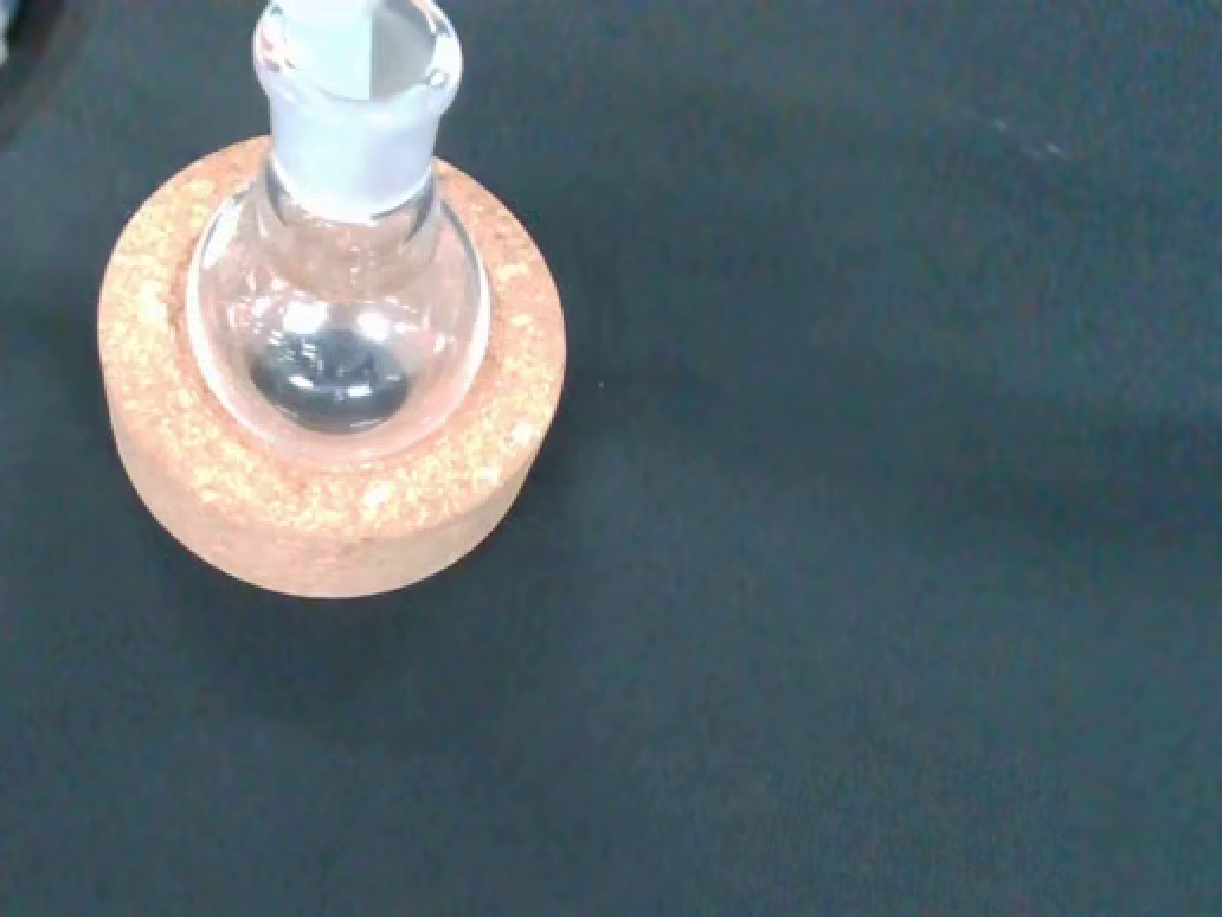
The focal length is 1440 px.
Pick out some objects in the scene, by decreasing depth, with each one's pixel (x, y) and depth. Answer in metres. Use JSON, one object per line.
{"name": "round cork ring", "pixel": [266, 517], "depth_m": 0.229}
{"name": "clear glass flask", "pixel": [339, 311], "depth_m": 0.223}

